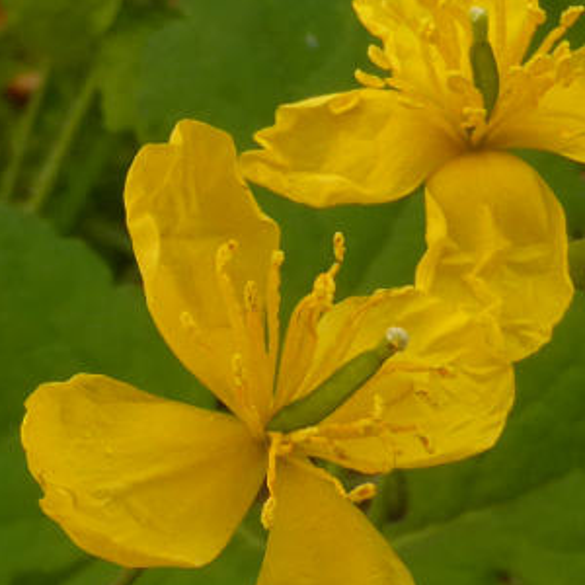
Q1. What's the distance from my viewpoint to the spot at (474, 431)?
A1. 7.7 centimetres

Q2. Estimate the distance from the camera to the cluster of stamens seen at (455, 55).
A2. 8.5 centimetres

Q3. How far is the yellow flower seen at (227, 461) from me, looking through this camera?
A3. 7.7 centimetres

Q4. distance camera the green seed pod seen at (338, 387)
A4. 7.4 centimetres

Q5. Estimate the camera's range to the yellow flower petal seen at (190, 244).
A5. 7.8 centimetres

Q6. In this picture, how far from the camera is the spot at (4, 262)?
A6. 9.2 centimetres

